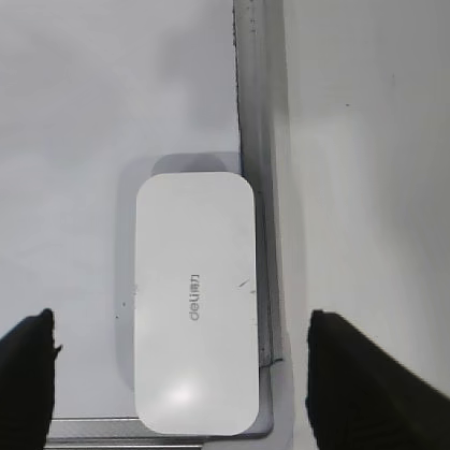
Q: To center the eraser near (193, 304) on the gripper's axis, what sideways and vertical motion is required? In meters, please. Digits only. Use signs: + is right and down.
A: (0.01, 0.07)
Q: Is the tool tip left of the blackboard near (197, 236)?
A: yes
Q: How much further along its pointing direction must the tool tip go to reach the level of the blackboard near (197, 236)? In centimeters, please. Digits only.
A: 15
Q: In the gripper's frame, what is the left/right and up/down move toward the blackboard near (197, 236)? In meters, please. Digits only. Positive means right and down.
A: (0.01, 0.04)
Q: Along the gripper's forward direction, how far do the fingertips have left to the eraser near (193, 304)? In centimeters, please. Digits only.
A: 13
